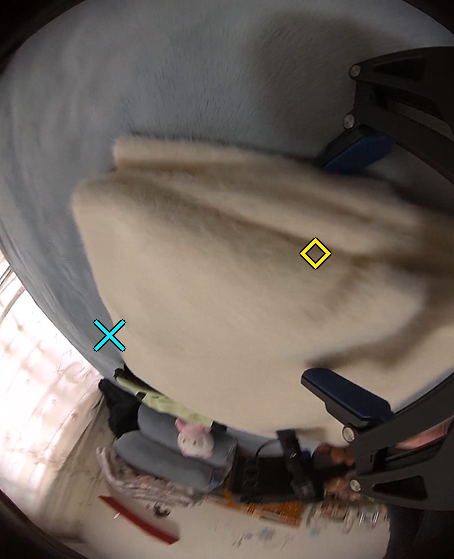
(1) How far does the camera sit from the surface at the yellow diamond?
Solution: 8 cm
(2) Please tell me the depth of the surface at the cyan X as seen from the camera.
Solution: 39 cm
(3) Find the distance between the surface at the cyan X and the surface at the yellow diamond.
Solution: 46 cm
